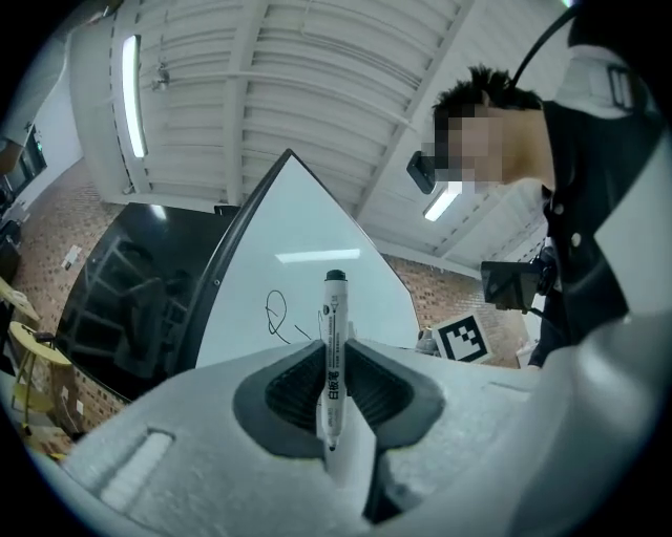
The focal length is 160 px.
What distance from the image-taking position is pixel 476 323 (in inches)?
6.20

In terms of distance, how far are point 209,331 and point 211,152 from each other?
80.92 inches

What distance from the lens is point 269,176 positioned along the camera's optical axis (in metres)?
0.26

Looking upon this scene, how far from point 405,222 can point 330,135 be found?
1.52m

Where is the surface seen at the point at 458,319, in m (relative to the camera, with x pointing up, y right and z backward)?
(-0.067, 0.157, -0.170)

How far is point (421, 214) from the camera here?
202.9 cm

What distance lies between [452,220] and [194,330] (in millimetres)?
2928

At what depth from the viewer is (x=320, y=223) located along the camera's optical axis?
0.35 metres

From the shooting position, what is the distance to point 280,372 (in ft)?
0.21

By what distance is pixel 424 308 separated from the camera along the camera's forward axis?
1.74 m

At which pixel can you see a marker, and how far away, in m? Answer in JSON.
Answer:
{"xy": [332, 357], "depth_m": 0.096}

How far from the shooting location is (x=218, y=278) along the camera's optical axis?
0.434 feet

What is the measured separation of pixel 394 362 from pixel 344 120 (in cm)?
175.2

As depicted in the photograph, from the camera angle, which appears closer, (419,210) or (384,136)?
(384,136)

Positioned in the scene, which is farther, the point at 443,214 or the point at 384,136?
the point at 443,214

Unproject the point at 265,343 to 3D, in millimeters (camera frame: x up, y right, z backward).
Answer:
(-80, -76, -149)

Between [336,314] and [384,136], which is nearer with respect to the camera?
[336,314]

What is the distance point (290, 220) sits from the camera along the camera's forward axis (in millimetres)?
264
